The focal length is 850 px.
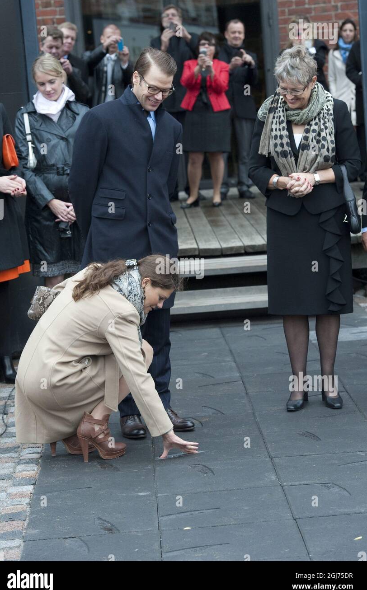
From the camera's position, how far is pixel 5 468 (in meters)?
4.25

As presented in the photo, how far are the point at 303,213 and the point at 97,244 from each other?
1150 mm

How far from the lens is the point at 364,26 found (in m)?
6.38

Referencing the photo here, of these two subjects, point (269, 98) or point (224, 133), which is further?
point (224, 133)

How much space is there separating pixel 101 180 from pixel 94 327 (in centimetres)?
82

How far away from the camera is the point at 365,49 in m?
6.44

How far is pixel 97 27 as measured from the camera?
32.4 feet

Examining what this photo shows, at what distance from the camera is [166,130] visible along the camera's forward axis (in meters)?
4.34

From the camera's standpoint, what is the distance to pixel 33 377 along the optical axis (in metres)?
4.01

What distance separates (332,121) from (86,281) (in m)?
1.61

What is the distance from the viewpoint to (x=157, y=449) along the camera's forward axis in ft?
14.1

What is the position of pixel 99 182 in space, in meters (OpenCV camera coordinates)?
(-0.43, -0.57, 4.30)

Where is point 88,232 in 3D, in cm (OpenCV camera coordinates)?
(-50, -33, 444)

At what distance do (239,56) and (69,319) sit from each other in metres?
5.55

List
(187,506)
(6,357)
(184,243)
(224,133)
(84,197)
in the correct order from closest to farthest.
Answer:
(187,506), (84,197), (6,357), (184,243), (224,133)

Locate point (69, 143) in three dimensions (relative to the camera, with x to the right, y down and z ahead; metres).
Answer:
(-0.77, -1.03, 5.74)

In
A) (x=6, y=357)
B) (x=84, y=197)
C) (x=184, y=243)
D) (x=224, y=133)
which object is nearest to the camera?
(x=84, y=197)

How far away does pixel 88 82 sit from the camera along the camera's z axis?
8.42m

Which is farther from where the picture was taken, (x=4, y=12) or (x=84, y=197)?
(x=4, y=12)

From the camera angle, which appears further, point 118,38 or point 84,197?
point 118,38

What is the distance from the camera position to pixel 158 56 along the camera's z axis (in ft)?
13.3

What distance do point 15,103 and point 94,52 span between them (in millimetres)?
2141

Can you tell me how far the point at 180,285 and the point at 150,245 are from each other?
0.38 meters
